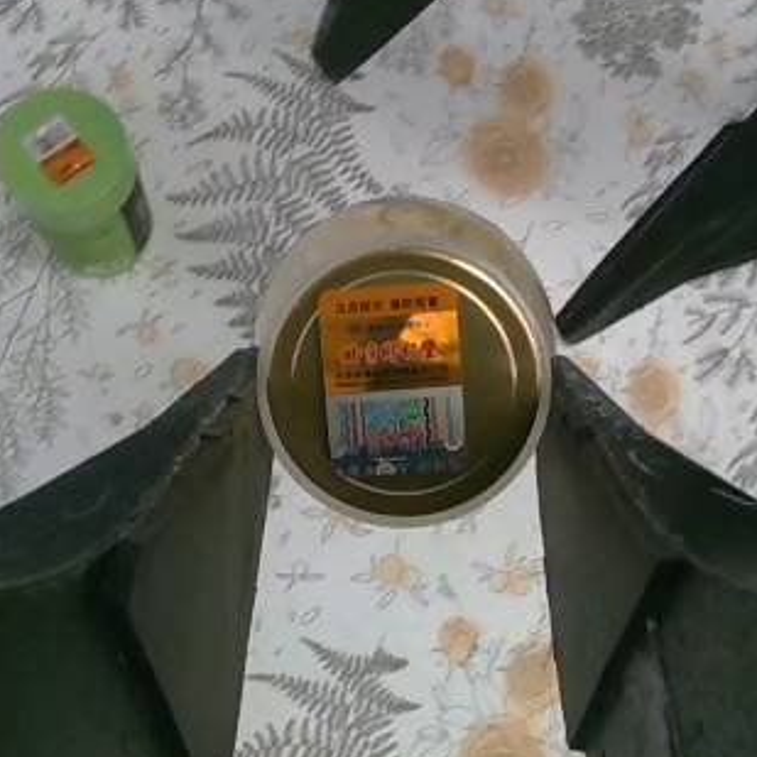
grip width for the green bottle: 4 centimeters.
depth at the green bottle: 36 centimeters.
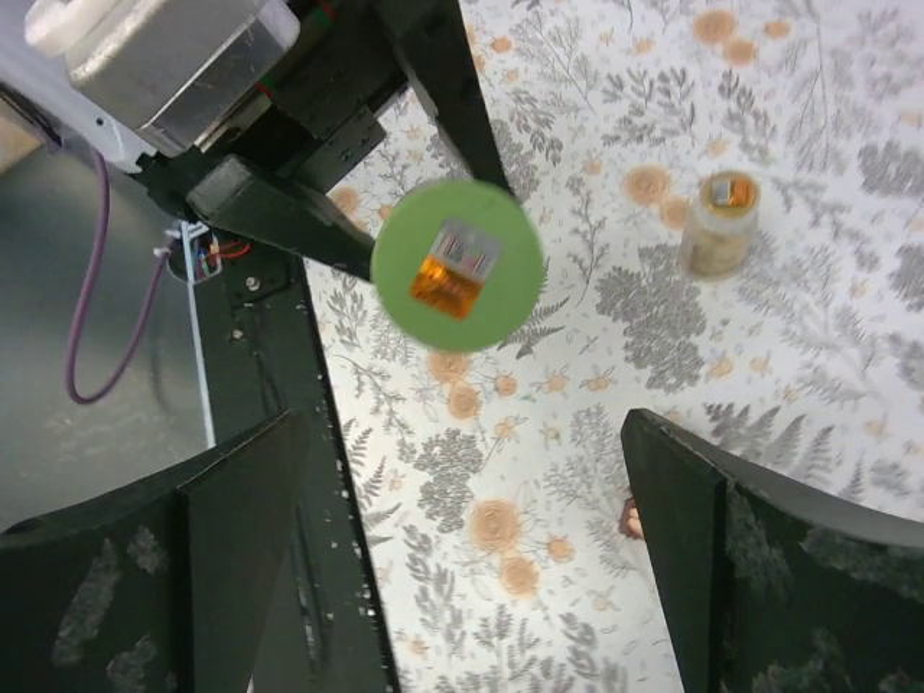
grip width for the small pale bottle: 5 centimeters.
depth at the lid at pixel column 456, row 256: 16 centimeters.
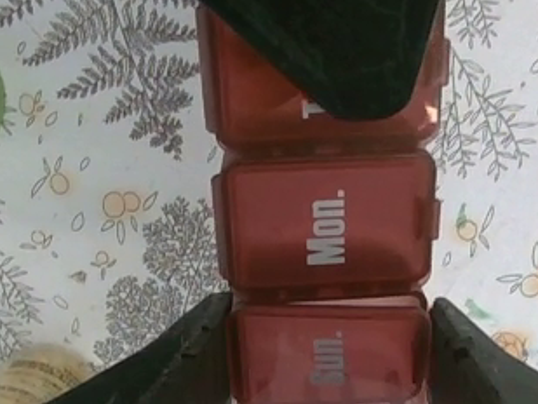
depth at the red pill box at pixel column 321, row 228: 12 centimeters.
